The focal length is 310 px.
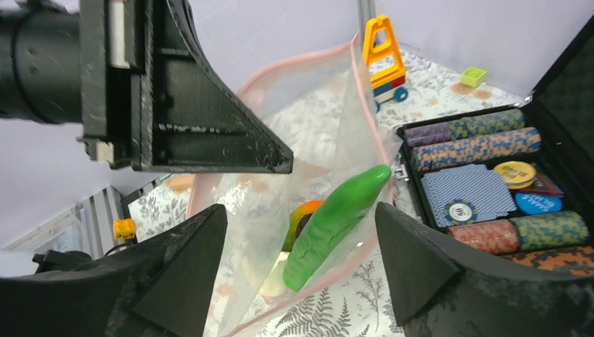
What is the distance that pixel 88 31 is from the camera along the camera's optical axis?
13.7 centimetres

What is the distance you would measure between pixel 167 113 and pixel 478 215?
391mm

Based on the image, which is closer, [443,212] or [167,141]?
[167,141]

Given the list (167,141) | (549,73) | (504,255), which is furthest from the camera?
(549,73)

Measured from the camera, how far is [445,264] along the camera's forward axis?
2.99 inches

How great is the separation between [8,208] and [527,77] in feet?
3.226

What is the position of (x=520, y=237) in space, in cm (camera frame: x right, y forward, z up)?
(25.9, 34.8, -8.0)

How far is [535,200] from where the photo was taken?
1.316 ft

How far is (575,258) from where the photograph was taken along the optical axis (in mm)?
321

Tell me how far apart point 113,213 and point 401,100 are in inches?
24.34

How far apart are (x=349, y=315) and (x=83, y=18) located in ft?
1.258

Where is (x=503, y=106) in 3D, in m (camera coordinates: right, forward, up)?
(0.335, 0.491, 0.100)

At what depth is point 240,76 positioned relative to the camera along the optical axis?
0.693 m

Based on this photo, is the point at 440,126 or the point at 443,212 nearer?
the point at 443,212

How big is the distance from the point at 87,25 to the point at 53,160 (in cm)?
58.5

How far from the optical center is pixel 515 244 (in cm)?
34.8

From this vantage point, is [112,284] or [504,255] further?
[504,255]

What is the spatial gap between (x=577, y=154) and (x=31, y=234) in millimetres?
945

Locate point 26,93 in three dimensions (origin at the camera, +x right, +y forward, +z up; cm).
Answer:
(-13.1, 15.0, 3.6)

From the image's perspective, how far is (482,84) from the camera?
591 millimetres

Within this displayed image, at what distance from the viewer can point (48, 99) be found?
15.3cm

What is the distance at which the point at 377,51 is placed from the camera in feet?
1.754

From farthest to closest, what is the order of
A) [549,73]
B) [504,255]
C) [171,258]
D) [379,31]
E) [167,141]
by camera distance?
[379,31] > [549,73] > [504,255] > [167,141] > [171,258]
